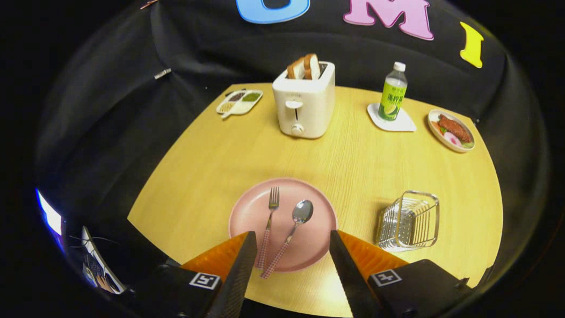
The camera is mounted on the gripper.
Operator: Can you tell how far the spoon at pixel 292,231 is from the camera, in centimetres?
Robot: 29.7 centimetres.
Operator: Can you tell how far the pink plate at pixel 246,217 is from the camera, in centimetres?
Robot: 33.0 centimetres.
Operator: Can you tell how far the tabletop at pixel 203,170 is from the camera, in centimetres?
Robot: 45.3 centimetres.
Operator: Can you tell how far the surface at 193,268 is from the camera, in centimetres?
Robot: 7.7 centimetres.
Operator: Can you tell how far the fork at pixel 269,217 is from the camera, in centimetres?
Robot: 32.1 centimetres.
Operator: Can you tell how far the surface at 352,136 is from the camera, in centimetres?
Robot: 44.0 centimetres.
